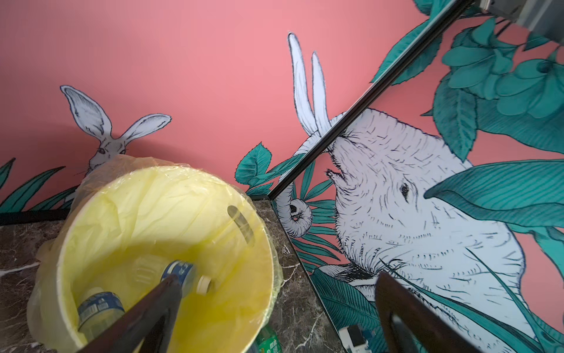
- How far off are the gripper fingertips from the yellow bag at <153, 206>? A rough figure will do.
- 34 centimetres.
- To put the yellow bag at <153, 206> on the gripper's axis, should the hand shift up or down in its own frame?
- Down.
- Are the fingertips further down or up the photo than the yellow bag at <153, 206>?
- Down.
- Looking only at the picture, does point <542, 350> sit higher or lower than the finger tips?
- Lower.
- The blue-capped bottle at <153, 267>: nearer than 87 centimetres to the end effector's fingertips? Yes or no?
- Yes.
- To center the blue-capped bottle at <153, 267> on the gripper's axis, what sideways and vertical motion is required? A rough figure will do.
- Left: 26 centimetres, then down: 27 centimetres.
